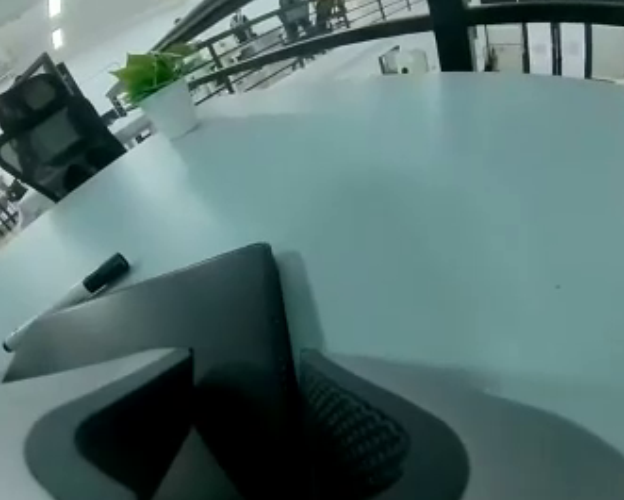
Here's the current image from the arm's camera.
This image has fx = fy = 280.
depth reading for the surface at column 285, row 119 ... 350 mm
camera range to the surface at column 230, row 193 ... 252 mm
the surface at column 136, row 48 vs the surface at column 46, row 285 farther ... the surface at column 136, row 48
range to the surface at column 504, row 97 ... 227 mm
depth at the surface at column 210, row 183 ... 282 mm
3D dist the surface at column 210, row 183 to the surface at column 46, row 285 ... 229 mm
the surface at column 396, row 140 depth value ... 229 mm
